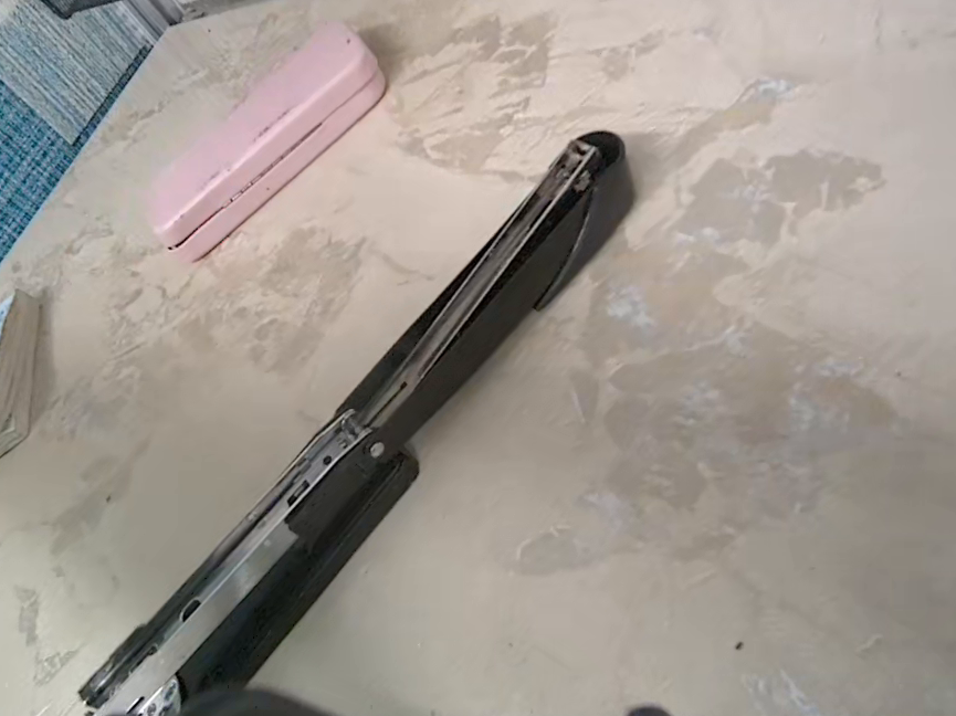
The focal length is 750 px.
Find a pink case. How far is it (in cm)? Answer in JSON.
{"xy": [302, 105], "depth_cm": 42.8}
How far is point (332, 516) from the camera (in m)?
0.278
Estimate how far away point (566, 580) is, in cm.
23.5
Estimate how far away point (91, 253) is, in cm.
55.4
